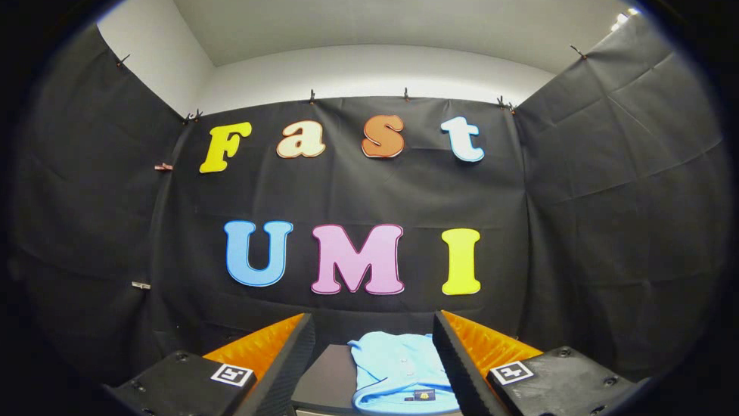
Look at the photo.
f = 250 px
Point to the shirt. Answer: (400, 375)
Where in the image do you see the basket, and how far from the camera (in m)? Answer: Basket not found.
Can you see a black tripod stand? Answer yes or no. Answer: No.
